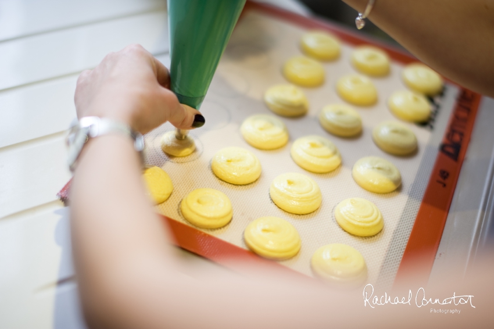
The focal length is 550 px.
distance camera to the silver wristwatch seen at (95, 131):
44 cm
